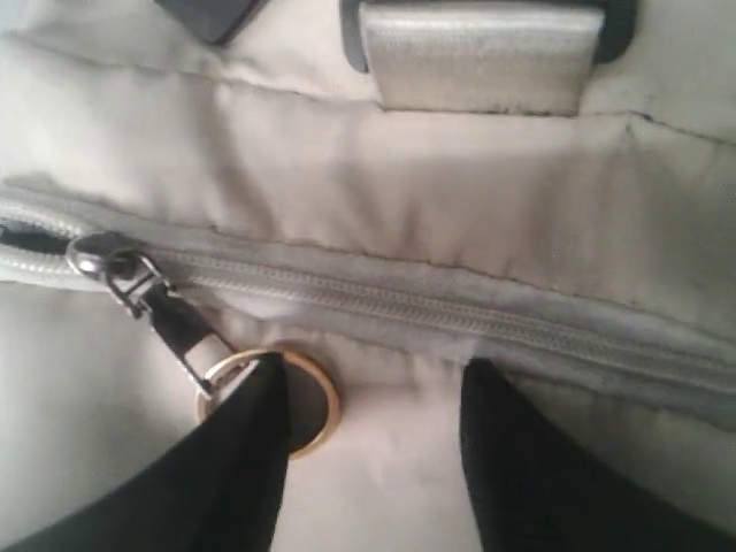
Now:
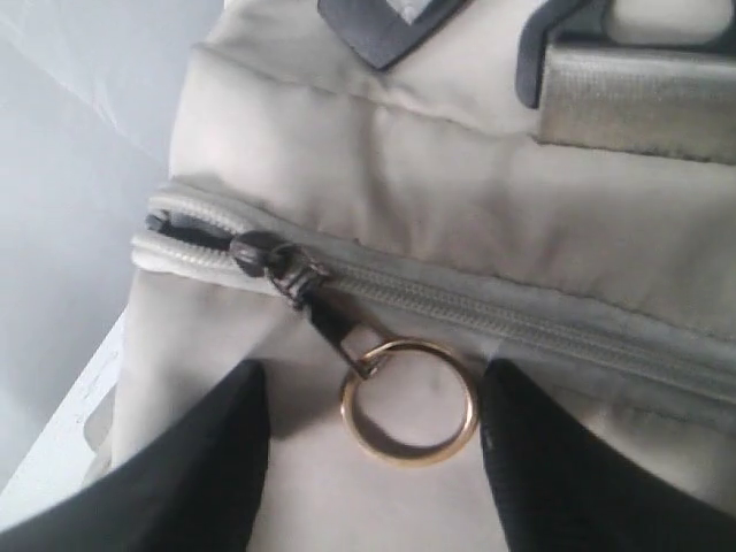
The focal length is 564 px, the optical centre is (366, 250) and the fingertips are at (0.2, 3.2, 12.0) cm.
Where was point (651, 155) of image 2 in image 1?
[493, 114]
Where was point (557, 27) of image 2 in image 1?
out of view
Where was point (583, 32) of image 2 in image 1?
out of view
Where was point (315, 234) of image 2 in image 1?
[165, 226]
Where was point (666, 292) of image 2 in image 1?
[526, 255]
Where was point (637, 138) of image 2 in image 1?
[476, 97]
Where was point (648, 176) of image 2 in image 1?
[492, 136]
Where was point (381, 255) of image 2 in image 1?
[241, 242]
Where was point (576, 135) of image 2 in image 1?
[416, 98]
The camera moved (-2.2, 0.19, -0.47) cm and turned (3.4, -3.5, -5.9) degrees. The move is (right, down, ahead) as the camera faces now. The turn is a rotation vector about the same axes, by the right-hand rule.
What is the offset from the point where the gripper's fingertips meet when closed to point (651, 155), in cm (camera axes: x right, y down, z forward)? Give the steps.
Match in image 1: (493, 114)
Lens distortion: small
With the camera's turn undone = (493, 114) rotated by (-3.4, 3.5, 5.9) degrees = (540, 163)
Parallax in x = 540 - 651 = -111 px
Pixels from centre = 540 - 366 = 174 px
Depth = (focal length · move right - pixels from centre · move ahead) / parallax = (564 · (-2.2) - 174 · (-0.47)) / (-111) = (-1240.8 - (-81.78)) / (-111) = -1159.02 / (-111) = 10.4 cm
Right of the camera = (x - centre x) · depth / focal length = (651 - 366) · 10.4 / 564 = 5.3 cm
Down from the camera = (y - centre y) · depth / focal length = (155 - 250) · 10.4 / 564 = -1.8 cm
Offset = (right, down, depth) - fingertips = (5.3, -1.8, 10.4) - (0.2, 3.2, 12.0) = (5.1, -5.0, -1.6) cm
Would the fingertips close on that exact spot? no
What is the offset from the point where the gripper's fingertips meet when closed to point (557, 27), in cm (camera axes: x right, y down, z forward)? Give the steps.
Match in image 1: out of view, so can't triangulate
Estimated depth ≈ 10.1 cm
Right of the camera = (x - centre x) · depth / focal length = (557 - 366) · 10.1 / 564 = 3.4 cm
Down from the camera = (y - centre y) · depth / focal length = (27 - 250) · 10.1 / 564 = -4.0 cm
Offset = (right, down, depth) - fingertips = (3.4, -4.0, 10.1) - (0.2, 3.2, 12.0) = (3.2, -7.2, -1.9) cm
Would the fingertips close on that exact spot? no
